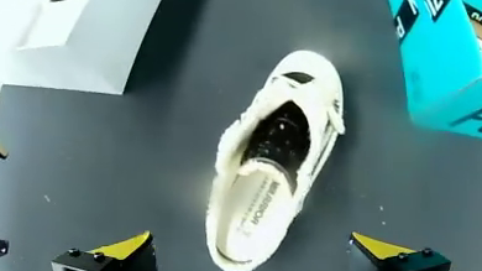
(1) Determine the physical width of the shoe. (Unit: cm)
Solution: 8.2
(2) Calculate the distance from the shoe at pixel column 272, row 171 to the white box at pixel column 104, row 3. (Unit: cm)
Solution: 27.5
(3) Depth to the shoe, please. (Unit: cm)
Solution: 22.0
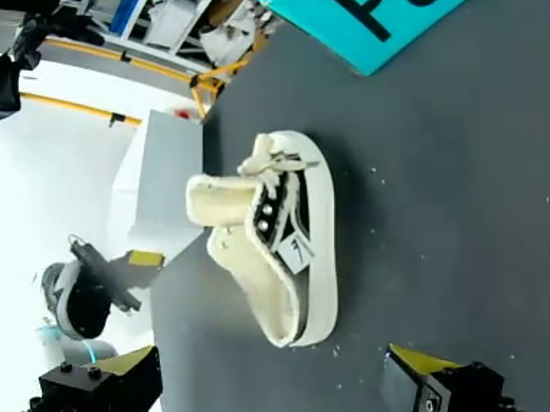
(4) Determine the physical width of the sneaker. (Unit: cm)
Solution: 13.4
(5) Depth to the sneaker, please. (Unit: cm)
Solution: 29.5
